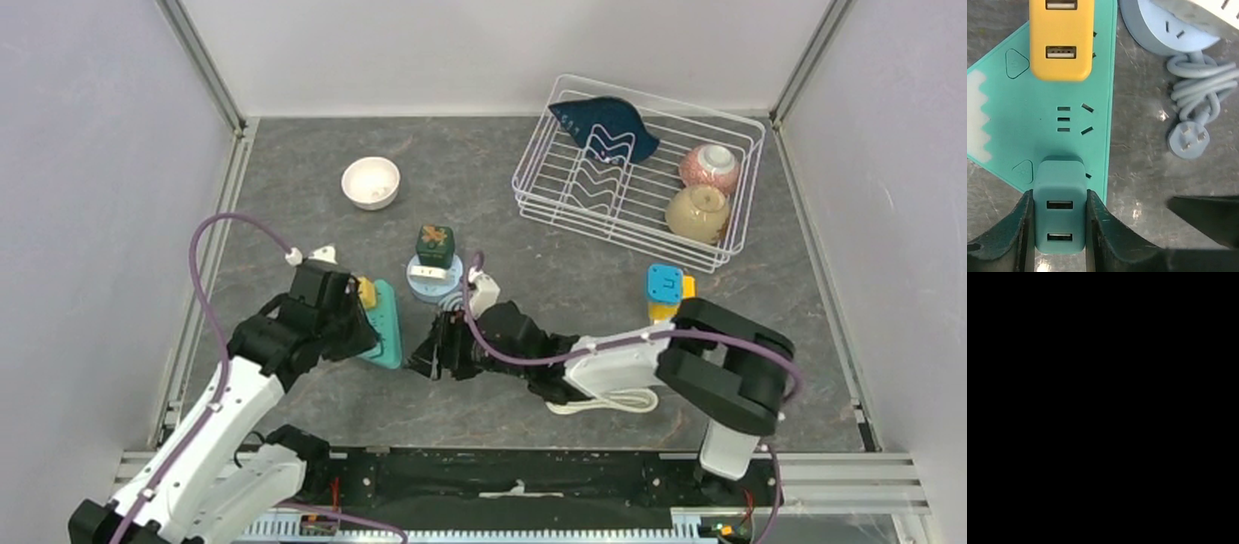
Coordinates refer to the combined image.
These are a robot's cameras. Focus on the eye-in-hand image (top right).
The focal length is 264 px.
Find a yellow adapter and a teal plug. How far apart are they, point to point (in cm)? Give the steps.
Yellow adapter: pixel (1060, 40), depth: about 10.9 cm
Teal plug: pixel (1059, 201), depth: about 12.7 cm
Difference across the image: about 7.0 cm
Depth difference = 12.7 - 10.9 = 1.8 cm
Total distance = sqrt(difference across the image^2 + depth difference^2) = sqrt(7.0^2 + 1.8^2) = 7.2 cm
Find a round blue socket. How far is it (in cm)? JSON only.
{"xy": [1152, 34], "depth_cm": 20.6}
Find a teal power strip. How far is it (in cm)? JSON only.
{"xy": [1049, 114], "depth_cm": 15.5}
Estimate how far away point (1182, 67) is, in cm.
22.5
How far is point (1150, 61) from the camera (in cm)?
24.2
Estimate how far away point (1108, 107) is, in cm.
15.4
